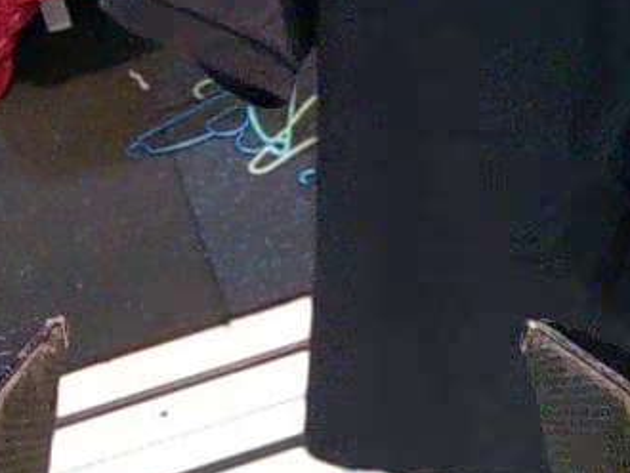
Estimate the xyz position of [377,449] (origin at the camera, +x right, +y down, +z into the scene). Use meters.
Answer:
(0.040, 0.143, 0.526)

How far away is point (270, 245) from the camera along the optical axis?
1.131m

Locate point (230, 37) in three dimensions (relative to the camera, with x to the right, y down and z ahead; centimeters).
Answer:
(-3.9, -9.1, 35.3)

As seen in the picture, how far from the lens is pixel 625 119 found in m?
0.348

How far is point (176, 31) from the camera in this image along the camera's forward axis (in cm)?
35.5

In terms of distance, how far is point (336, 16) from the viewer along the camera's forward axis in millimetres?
357

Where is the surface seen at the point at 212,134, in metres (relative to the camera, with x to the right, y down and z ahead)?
(-0.178, -0.176, 1.329)

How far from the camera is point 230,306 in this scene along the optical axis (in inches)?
41.83

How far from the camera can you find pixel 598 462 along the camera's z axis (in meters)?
0.095

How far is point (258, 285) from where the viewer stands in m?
1.083

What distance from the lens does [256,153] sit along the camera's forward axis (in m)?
1.285

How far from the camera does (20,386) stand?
88 mm

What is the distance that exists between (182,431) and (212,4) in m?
0.703
